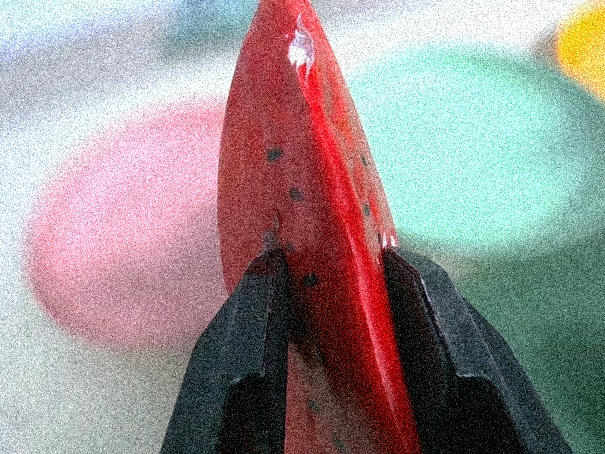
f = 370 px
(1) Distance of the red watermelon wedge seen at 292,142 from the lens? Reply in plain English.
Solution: 7.9 centimeters or so.
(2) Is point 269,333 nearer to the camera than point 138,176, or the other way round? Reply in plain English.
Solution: Point 269,333 is closer.
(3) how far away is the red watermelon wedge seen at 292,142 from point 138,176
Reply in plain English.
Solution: About 23.6 centimeters apart.
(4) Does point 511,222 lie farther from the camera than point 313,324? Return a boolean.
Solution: True
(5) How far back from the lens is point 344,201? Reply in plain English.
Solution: 7.1 centimeters, roughly.
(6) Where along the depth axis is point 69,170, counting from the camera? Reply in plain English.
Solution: Its depth is about 28.9 centimeters.
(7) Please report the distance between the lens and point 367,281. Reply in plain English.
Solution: Estimated at 7.0 centimeters.
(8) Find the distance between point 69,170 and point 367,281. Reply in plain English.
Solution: That's roughly 29.9 centimeters.
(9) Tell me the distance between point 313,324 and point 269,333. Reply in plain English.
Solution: I get 1.7 centimeters.
